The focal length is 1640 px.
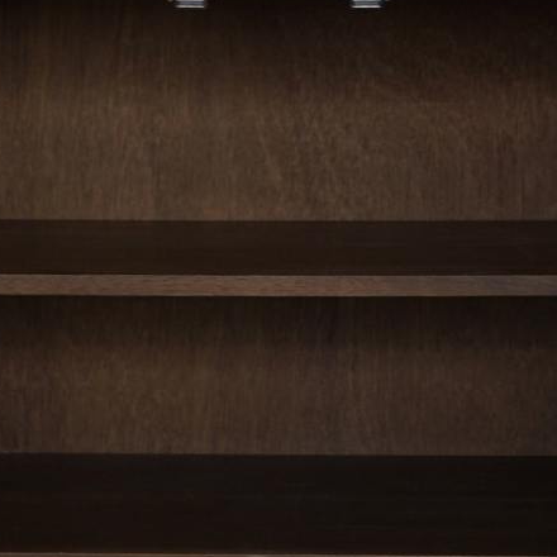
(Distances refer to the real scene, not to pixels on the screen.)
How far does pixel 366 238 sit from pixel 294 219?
0.55 feet

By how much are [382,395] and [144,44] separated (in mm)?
594

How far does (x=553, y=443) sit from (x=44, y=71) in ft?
2.89

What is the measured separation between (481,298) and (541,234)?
6.5 inches

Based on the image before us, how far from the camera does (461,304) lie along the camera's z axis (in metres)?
2.30

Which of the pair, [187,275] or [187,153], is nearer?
[187,275]

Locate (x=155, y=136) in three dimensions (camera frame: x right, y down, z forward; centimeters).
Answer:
(-17, -20, 227)

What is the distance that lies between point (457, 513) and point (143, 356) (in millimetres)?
533

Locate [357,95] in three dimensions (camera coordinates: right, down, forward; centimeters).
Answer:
(11, -25, 225)

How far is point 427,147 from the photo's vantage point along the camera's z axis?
2252 mm

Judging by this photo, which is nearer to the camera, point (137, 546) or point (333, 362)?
point (137, 546)

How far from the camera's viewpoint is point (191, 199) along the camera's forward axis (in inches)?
89.6

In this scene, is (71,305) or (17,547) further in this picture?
(71,305)

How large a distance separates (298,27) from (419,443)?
2.01ft

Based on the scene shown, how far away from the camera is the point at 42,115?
2.27m

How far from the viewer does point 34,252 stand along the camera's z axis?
2032 millimetres

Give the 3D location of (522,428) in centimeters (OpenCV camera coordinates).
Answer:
(34, 21, 231)

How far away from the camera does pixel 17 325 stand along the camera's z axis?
91.6 inches

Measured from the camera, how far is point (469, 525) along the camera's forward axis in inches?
78.8

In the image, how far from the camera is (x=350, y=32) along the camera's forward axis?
224cm

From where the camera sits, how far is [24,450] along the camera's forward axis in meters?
2.35
